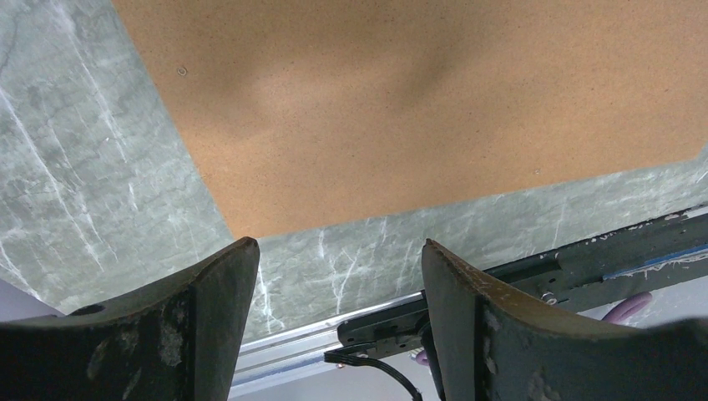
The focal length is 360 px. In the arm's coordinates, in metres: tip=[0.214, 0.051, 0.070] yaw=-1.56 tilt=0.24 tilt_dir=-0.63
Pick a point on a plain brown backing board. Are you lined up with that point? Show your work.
Plain brown backing board: pixel (365, 109)
Where the gripper would land: (325, 158)
Offset right in the image ≈ 0.021 m
Offset up in the image ≈ 0.028 m
Image right, in the arm's axes = (cos(yaw), sin(yaw)) = (cos(-1.56), sin(-1.56)) = (0.011, -1.000)
Image up, in the arm's axes = (-sin(yaw), cos(yaw)) = (1.000, 0.011)
Move = offset right * image right + offset up * image up = 0.021 * (0.011, -1.000) + 0.028 * (1.000, 0.011) = (0.028, -0.021) m
Goal = tip + move = (0.214, 0.051) + (0.028, -0.021) = (0.242, 0.030) m
Distance to move = sqrt(0.028^2 + (-0.021)^2) = 0.035 m
Lined up (within 0.02 m)? 0.035 >= 0.02, so no
